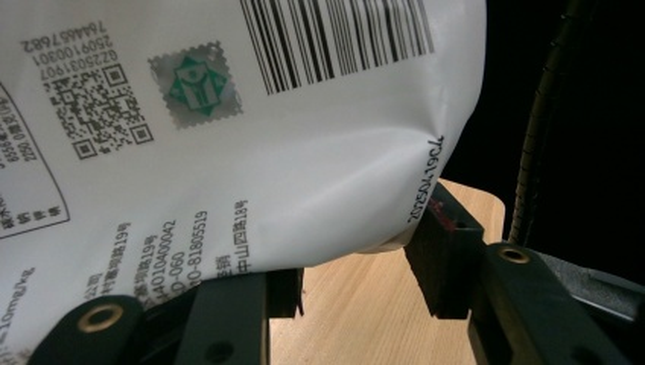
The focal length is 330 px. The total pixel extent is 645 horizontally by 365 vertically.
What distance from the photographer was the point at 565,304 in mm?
56

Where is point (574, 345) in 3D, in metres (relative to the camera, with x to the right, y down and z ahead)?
(0.037, 0.024, 0.048)

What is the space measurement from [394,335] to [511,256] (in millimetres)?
161

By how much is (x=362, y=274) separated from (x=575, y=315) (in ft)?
0.671

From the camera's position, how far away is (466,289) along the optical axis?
75 mm

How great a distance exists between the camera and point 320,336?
0.206 metres

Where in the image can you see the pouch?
[228,130]

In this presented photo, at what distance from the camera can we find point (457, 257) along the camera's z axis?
0.236 feet

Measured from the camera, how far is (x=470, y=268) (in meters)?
0.073

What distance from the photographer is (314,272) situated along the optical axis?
0.821ft

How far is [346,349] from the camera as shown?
20.0 centimetres

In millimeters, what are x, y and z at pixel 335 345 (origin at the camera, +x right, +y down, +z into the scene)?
(8, 100, 201)

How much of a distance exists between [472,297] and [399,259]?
19.8 centimetres

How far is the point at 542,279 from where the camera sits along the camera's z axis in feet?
0.204

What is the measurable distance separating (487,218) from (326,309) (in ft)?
0.649
